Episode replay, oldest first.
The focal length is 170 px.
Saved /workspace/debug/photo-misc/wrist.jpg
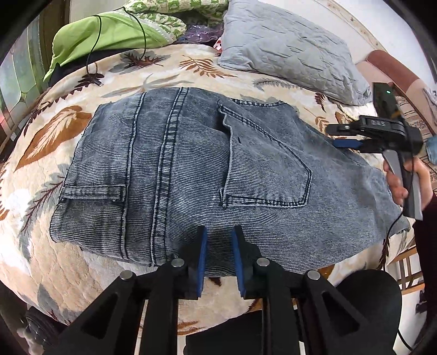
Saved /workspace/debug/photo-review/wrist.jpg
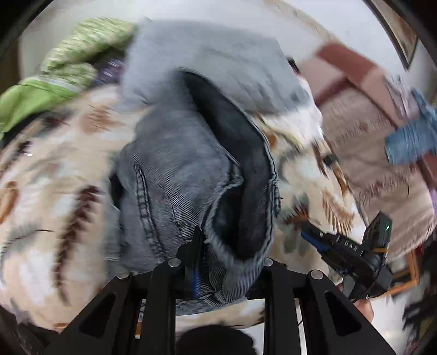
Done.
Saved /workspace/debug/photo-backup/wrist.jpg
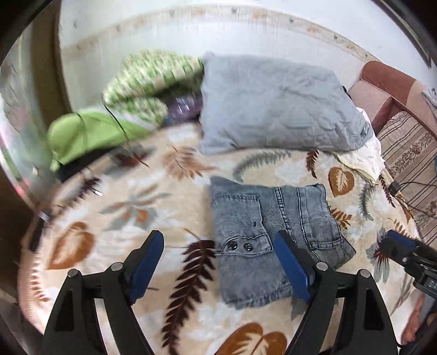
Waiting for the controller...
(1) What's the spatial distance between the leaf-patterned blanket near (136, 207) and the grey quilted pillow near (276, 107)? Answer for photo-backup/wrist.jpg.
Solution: 46.7 cm
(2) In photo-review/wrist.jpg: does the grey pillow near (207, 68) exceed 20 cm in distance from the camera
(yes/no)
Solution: yes
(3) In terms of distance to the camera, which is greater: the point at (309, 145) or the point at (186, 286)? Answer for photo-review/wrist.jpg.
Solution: the point at (309, 145)
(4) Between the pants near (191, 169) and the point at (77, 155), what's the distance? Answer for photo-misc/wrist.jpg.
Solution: 11.1 cm
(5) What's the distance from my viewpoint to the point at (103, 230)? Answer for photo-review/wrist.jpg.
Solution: 22.0 cm
